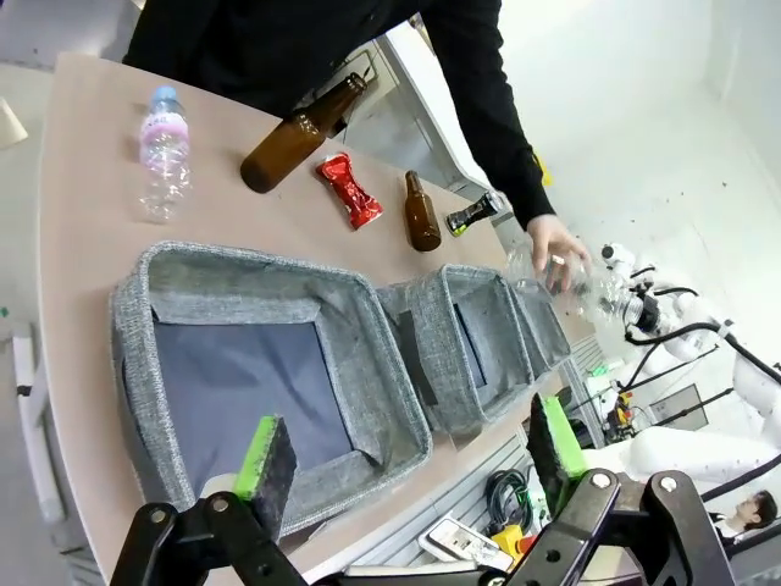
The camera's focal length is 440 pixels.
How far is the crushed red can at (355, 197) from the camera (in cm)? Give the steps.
True size ≈ 11.9 cm
Edges: (329, 156), (370, 221)
Apparent size = √((370 − 329)² + (221 − 156)²) = 77 px
Depth = focal length × true size ÷ apparent size = 440 × 11.9 ÷ 77 = 68.0 cm
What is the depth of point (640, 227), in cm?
314.0
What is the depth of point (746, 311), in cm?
262.7
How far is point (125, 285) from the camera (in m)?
0.296
